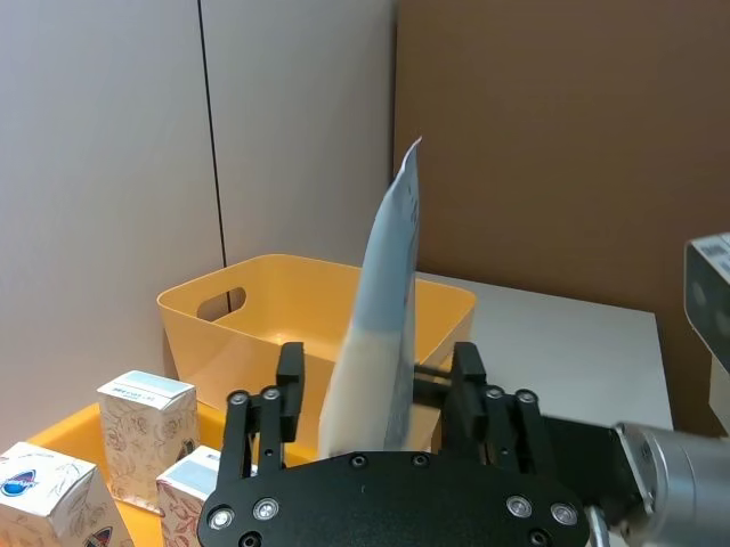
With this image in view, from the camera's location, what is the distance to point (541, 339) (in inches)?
25.90

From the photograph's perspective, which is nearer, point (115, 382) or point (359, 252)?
point (115, 382)

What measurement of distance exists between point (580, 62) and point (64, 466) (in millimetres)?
799

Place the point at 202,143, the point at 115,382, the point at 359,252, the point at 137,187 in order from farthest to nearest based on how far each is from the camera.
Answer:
the point at 359,252, the point at 202,143, the point at 137,187, the point at 115,382

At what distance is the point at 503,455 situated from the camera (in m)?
0.143

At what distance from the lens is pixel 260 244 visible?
60.8 cm

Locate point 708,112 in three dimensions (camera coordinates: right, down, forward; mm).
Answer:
(496, -235, 639)

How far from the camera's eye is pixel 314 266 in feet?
1.906

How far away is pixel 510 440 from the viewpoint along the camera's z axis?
0.145 metres

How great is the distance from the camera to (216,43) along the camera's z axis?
0.483 m

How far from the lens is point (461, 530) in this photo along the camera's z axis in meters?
0.114

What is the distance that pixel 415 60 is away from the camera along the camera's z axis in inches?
31.50

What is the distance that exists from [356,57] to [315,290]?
1.315 ft

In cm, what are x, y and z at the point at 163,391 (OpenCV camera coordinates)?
(-14.7, 8.5, 32.7)

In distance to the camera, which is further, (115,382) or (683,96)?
(683,96)

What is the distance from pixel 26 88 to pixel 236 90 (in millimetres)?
225

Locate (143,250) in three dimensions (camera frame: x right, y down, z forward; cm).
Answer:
(-22.2, -2.6, 45.0)

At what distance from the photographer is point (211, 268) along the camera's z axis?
538mm

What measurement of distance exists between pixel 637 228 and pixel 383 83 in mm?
502

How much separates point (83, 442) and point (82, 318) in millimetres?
116

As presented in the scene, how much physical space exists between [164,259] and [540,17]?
65.8 centimetres

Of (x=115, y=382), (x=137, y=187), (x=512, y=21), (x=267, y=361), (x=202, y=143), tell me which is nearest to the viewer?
(x=115, y=382)

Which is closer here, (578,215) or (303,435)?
(303,435)
